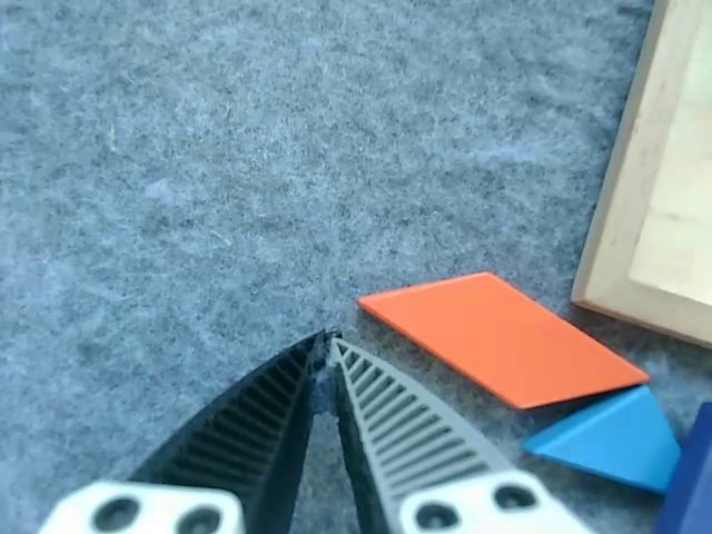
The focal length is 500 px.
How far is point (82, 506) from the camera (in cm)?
6.9
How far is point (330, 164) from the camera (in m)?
0.136
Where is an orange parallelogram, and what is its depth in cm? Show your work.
Location: (491, 335)
Edges: (476, 382), (530, 298)
Size in pixels = sqrt((530 - 476)^2 + (382 - 298)^2) = 100 px
True size: about 2.5 cm
Distance = focal length * true size / size in pixels = 500 * 2.5 / 100 = 12.5 cm
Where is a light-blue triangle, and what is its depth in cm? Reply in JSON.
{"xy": [612, 441], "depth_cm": 12.2}
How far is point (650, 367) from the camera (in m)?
0.132
